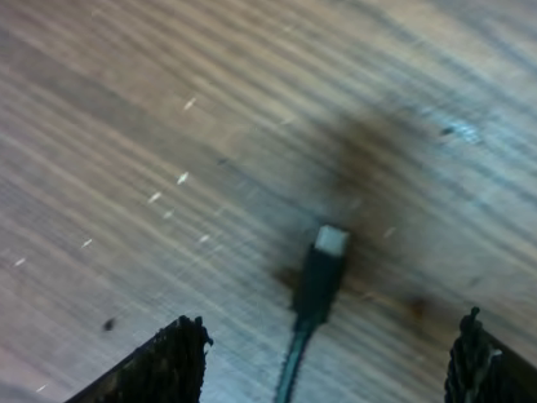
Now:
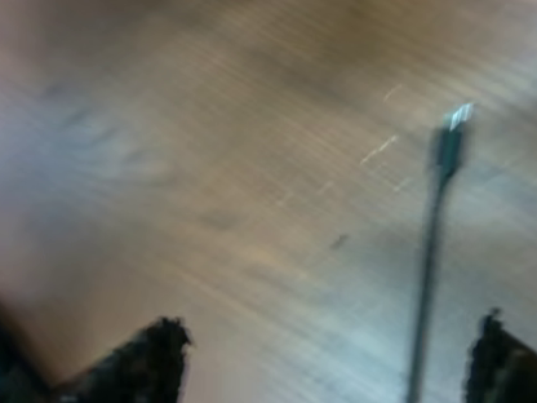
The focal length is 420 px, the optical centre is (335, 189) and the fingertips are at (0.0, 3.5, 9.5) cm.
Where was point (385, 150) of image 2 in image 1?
[177, 189]
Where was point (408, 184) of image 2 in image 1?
[215, 237]
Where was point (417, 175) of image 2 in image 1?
[225, 226]
